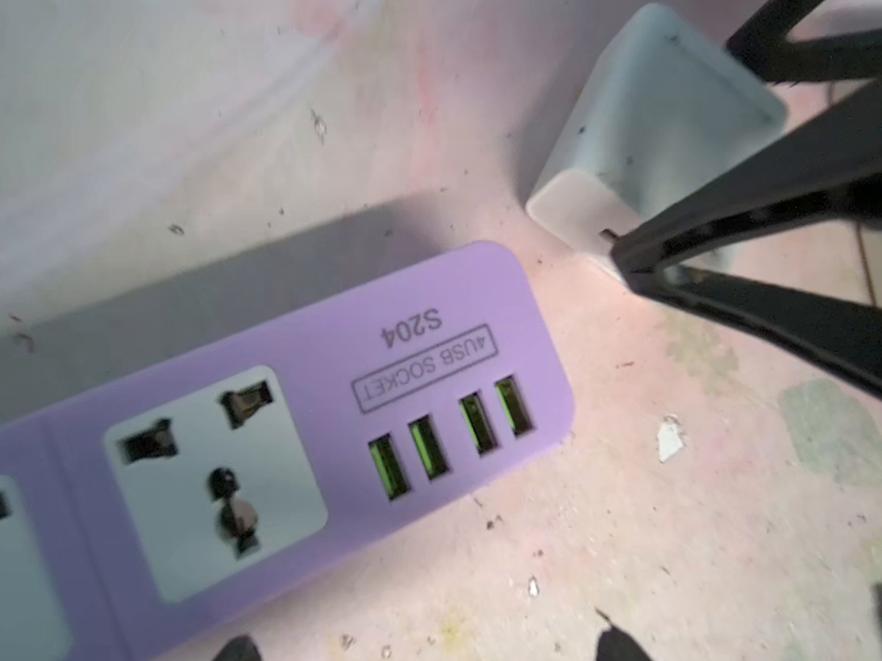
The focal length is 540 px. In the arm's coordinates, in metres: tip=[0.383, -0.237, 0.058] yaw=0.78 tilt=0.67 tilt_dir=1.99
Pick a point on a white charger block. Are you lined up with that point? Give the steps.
White charger block: at (673, 113)
Going straight down, the gripper lands at: (380, 573)
Offset right in the image ~ 0.066 m
Offset up in the image ~ 0.108 m
Image right, in the arm's axes = (cos(yaw), sin(yaw)) = (cos(0.78), sin(0.78)) = (0.711, 0.703)
Image up, in the arm's axes = (-sin(yaw), cos(yaw)) = (-0.703, 0.711)
Move = offset right * image right + offset up * image up = 0.066 * (0.711, 0.703) + 0.108 * (-0.703, 0.711) = (-0.029, 0.123) m
New position = tip + move = (0.383, -0.237) + (-0.029, 0.123) = (0.354, -0.114) m
Length of the move = sqrt((-0.029)**2 + 0.123**2) = 0.126 m
Lined up (within 0.02 m)? 0.126 >= 0.02, so no
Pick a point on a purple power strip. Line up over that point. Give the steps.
Purple power strip: at (377, 358)
Going straight down, the gripper lands at: (380, 573)
Offset right in the image ~ -0.007 m
Offset up in the image ~ 0.049 m
Image right, in the arm's axes = (cos(yaw), sin(yaw)) = (cos(0.78), sin(0.78)) = (0.711, 0.703)
Image up, in the arm's axes = (-sin(yaw), cos(yaw)) = (-0.703, 0.711)
Move = offset right * image right + offset up * image up = -0.007 * (0.711, 0.703) + 0.049 * (-0.703, 0.711) = (-0.039, 0.030) m
New position = tip + move = (0.383, -0.237) + (-0.039, 0.030) = (0.344, -0.207) m
Length of the move = sqrt((-0.039)**2 + 0.030**2) = 0.049 m
Lined up before moving (within 0.02 m)? 0.049 >= 0.02, so no
